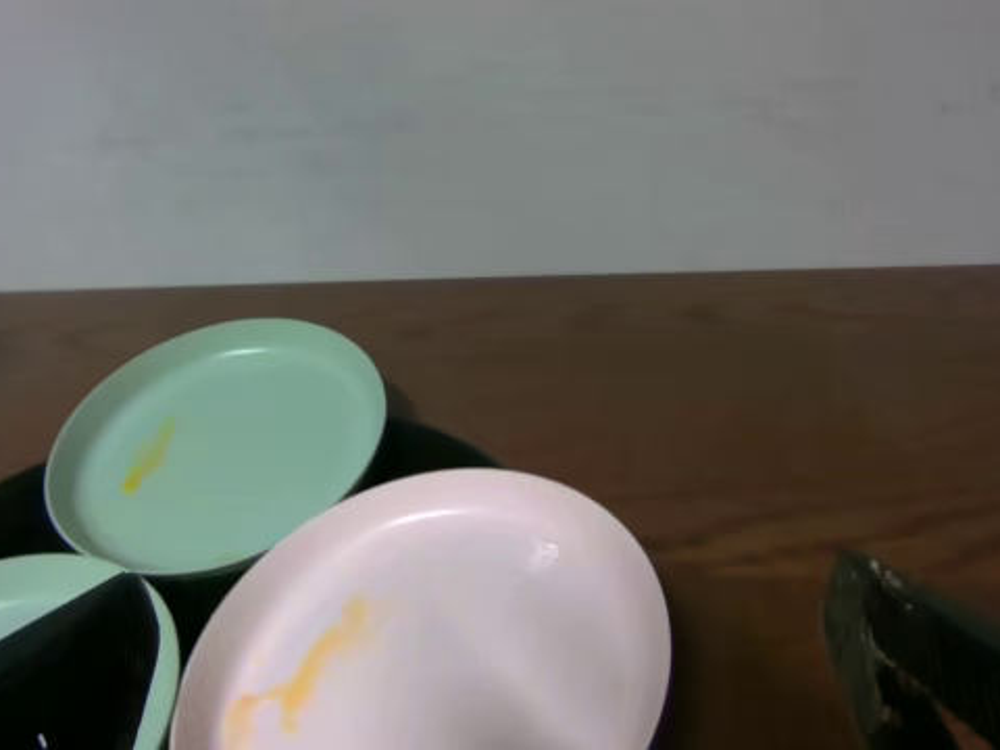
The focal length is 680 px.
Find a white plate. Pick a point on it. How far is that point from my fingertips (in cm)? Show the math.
Where the fingertips would meet: at (467, 620), depth ≈ 9.5 cm
White plate: at (444, 621), depth ≈ 27.4 cm
Ahead = object depth − fingertip depth = 27.4 − 9.5 = 17.9 cm
Right of the fingertips ≈ -1.0 cm
Down from the fingertips ≈ 6.7 cm
Straight-line distance = √(ahead² + right² + down²) = √(17.9² + (-1.0)² + 6.7²) = 19.1 cm
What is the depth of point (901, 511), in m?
0.328
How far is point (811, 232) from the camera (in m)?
0.554
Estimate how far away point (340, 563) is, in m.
0.301
